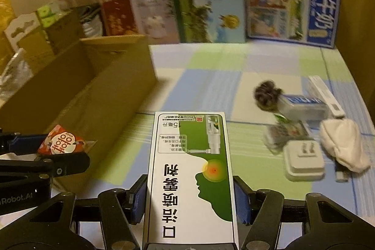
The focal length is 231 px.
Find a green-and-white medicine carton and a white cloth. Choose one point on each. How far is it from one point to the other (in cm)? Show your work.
Green-and-white medicine carton: pixel (191, 174), depth ≈ 12.6 cm
White cloth: pixel (344, 143), depth ≈ 30.6 cm
Difference in the image plane ≈ 24.5 cm
Depth difference = 30.6 − 12.6 = 18.0 cm
Distance = √(difference in the image plane² + depth difference²) = √(24.5² + 18.0²) = 30.4 cm
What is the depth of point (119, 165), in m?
0.39
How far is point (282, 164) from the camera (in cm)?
35.0
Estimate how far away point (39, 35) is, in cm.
102.4
